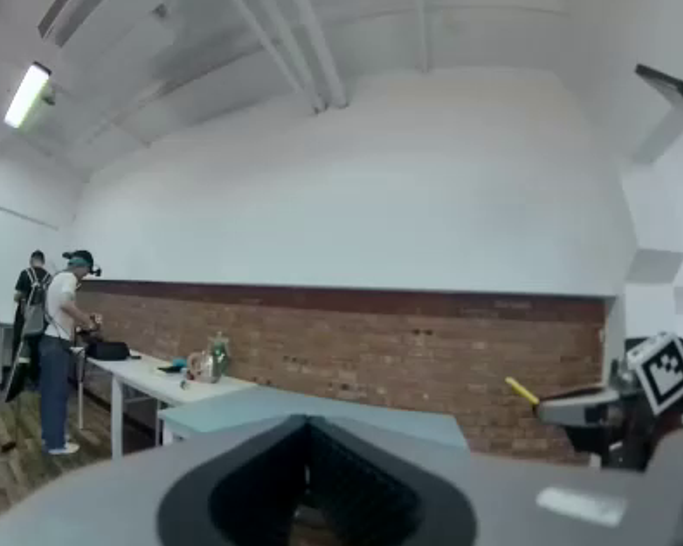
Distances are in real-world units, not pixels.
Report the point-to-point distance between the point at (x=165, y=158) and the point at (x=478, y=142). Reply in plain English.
Straight line: 2.65 m.

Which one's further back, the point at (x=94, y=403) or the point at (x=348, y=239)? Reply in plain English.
Farther: the point at (x=94, y=403)

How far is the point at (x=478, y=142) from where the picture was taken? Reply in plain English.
Depth: 1.44 m.

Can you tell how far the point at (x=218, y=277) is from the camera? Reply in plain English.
Looks like 1.64 m.

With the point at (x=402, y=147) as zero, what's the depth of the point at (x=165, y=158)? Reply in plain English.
About 0.61 m.

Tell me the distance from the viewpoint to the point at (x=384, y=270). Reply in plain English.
1.39 m, roughly.

